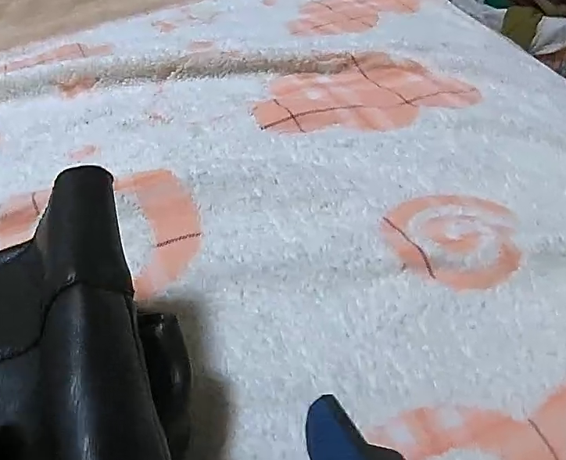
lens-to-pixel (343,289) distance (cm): 18.7
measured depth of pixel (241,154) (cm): 25.1
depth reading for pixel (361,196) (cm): 22.4
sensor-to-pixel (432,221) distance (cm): 21.2
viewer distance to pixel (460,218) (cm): 21.2
